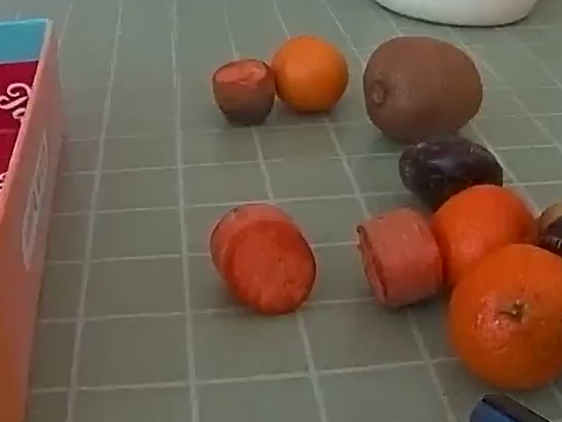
The reddish-brown fruit at x=241, y=90 is staying where it is; to get the orange at x=518, y=320 there, must it go farther from the camera or closer to it?

Farther.

To end up at the reddish-brown fruit at x=241, y=90, should the kiwi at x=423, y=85 be nudged left or right?

Left.

If the camera stays put, does the orange at x=518, y=320 need to go right or left to end up horizontally centred?

Left.

